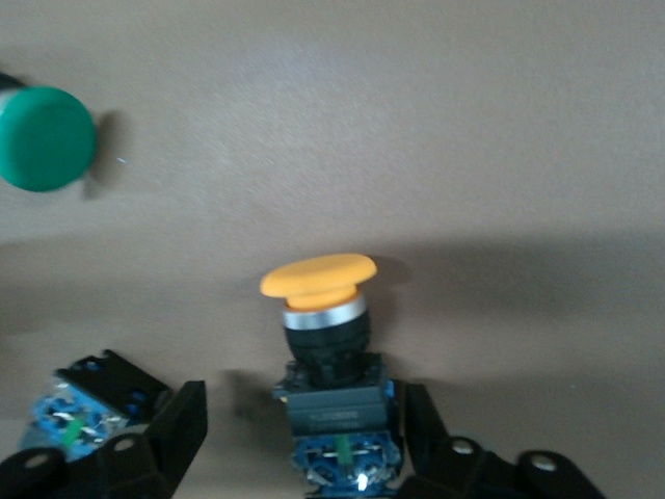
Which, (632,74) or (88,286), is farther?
(88,286)

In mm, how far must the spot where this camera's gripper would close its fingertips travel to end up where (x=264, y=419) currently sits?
20

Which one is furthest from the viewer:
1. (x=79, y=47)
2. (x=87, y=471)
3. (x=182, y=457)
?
(x=79, y=47)

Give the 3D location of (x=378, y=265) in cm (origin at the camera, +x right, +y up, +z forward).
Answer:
(1.6, -0.5, 15.0)

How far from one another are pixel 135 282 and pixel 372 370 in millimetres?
103

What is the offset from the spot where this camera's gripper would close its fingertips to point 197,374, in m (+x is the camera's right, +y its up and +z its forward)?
(-0.046, 0.009, 0.001)

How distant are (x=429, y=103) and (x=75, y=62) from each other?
0.141 metres

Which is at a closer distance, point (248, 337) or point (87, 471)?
point (87, 471)

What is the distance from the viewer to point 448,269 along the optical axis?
0.146 metres

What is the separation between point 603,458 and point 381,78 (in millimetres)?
159

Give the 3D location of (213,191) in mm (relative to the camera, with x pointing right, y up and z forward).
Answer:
(-47, 23, 157)

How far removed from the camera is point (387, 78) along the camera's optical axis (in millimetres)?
143

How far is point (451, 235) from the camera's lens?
145 mm

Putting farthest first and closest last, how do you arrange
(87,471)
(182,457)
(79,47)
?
(79,47), (182,457), (87,471)

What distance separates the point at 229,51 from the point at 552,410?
17.9cm

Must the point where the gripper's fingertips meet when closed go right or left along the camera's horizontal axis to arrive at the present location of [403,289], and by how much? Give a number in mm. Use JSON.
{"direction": "right", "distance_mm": 36}

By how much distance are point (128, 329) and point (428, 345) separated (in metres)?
0.123

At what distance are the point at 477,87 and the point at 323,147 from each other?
5.8 centimetres

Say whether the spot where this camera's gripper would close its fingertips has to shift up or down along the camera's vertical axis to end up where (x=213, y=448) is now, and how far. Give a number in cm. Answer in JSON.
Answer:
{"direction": "down", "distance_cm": 2.3}

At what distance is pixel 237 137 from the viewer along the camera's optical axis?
0.503ft

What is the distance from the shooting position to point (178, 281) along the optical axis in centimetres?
16.2

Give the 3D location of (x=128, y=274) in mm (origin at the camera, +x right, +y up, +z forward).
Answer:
(-86, -10, 165)

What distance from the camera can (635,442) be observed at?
0.142 m

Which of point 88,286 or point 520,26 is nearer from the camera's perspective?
point 520,26

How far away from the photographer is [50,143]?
0.143 meters

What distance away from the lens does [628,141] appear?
133mm

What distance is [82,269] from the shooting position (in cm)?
16.8
